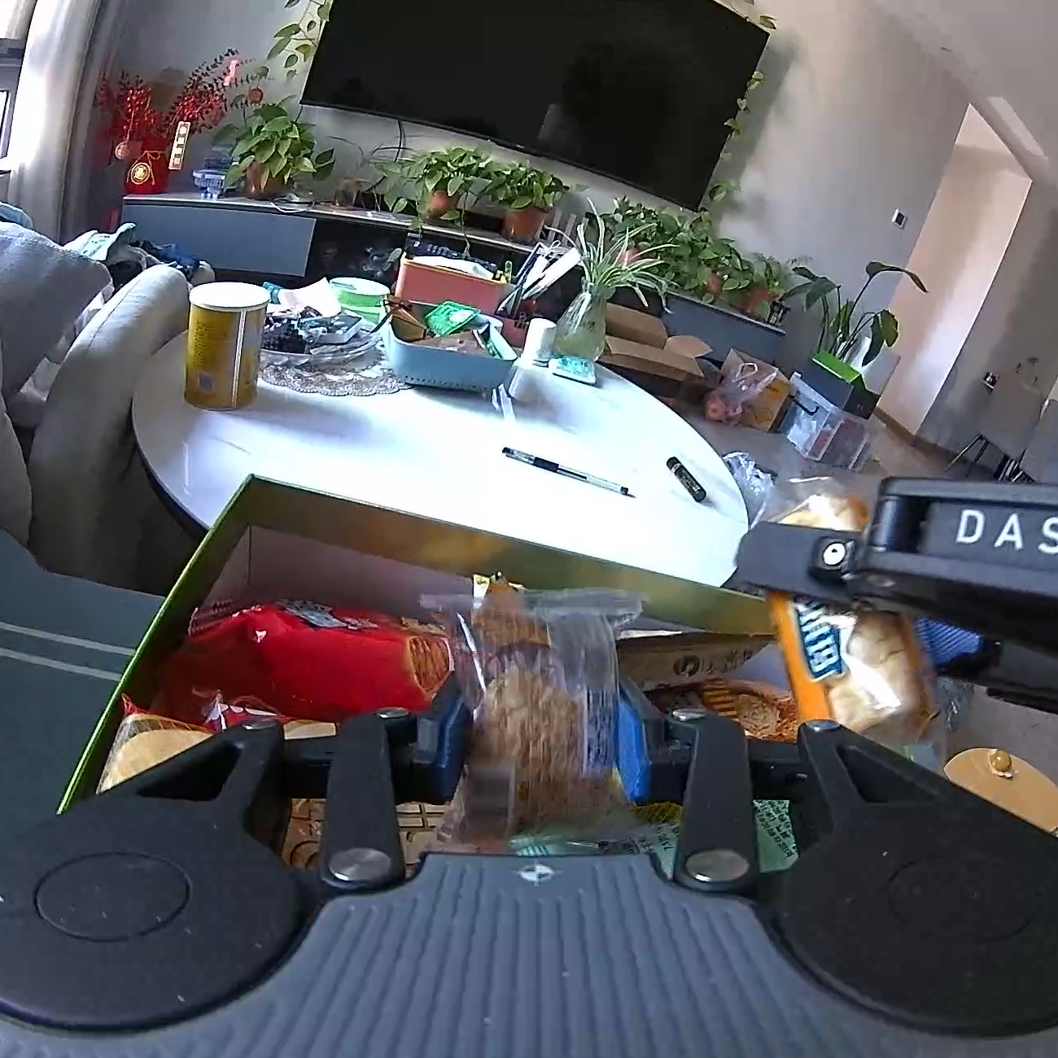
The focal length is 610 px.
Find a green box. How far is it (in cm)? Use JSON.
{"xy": [281, 541], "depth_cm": 20.5}
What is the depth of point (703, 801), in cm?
7.0
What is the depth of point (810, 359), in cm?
217.6
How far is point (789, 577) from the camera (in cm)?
13.3
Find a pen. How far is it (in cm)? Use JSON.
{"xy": [525, 456], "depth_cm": 59.8}
